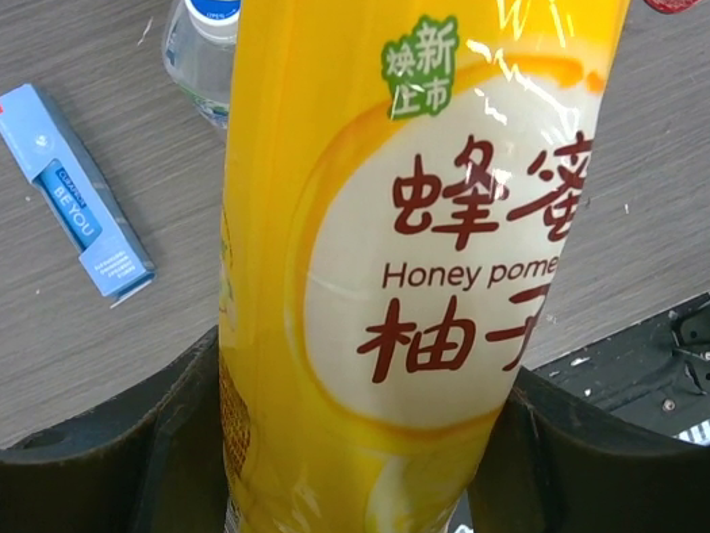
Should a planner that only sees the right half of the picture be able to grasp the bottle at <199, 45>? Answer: no
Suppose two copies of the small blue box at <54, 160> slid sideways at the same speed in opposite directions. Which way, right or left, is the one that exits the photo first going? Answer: left
